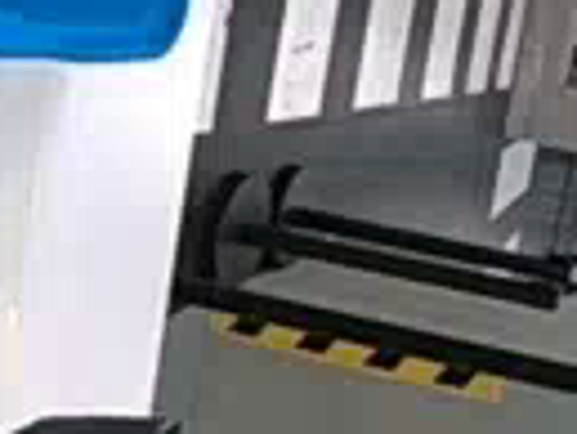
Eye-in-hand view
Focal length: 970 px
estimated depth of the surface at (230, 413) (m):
2.59
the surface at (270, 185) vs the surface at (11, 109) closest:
surface at (11, 109)
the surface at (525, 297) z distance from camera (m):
2.38
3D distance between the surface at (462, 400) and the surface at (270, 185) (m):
0.80
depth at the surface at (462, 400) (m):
2.39
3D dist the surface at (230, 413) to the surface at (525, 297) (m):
0.80
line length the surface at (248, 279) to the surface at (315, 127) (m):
0.53
